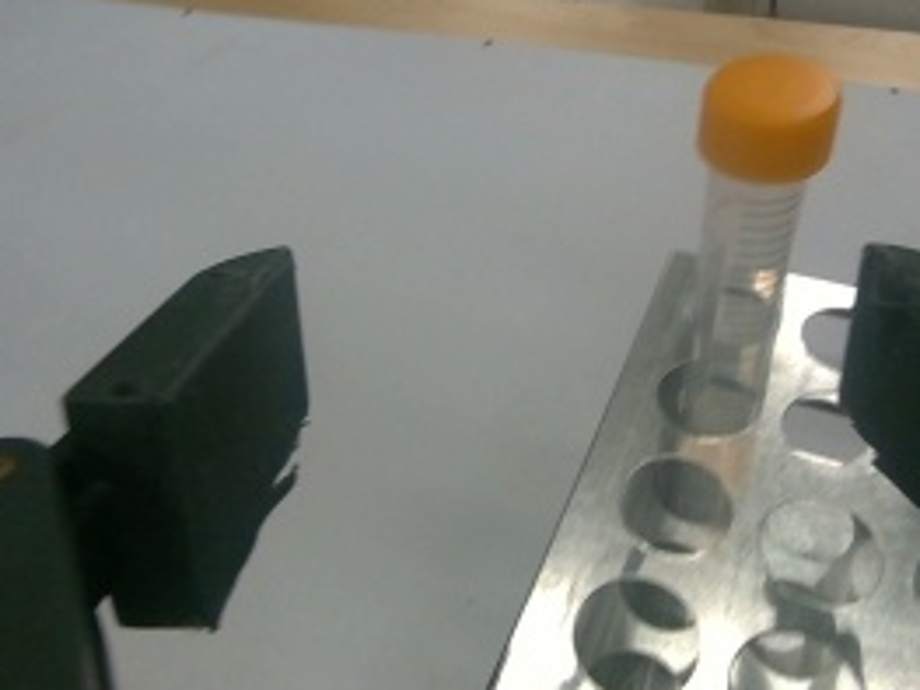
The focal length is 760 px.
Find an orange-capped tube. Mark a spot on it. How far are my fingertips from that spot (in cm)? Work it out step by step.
Where the fingertips would meet: pixel (580, 345), depth ≈ 11.2 cm
Orange-capped tube: pixel (771, 99), depth ≈ 11.5 cm
Ahead = object depth - fingertip depth = 11.5 - 11.2 = 0.3 cm
Right of the fingertips ≈ 2.9 cm
Down from the fingertips ≈ -3.7 cm
Distance = sqrt(ahead^2 + right^2 + down^2) = sqrt(0.3^2 + 2.9^2 + (-3.7)^2) = 4.7 cm
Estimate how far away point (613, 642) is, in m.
0.113
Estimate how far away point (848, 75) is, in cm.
39.4
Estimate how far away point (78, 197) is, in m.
0.330
